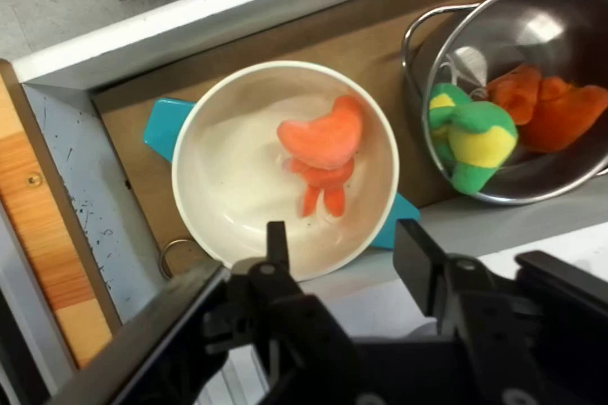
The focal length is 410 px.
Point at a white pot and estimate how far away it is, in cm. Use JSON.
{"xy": [233, 186], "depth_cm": 27.5}
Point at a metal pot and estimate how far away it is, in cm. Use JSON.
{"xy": [594, 57], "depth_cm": 23.2}
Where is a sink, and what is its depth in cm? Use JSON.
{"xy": [93, 186], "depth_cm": 24.4}
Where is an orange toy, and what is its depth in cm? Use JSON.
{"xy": [561, 124], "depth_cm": 24.2}
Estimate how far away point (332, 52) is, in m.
0.27
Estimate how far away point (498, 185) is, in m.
0.25
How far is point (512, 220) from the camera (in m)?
0.23
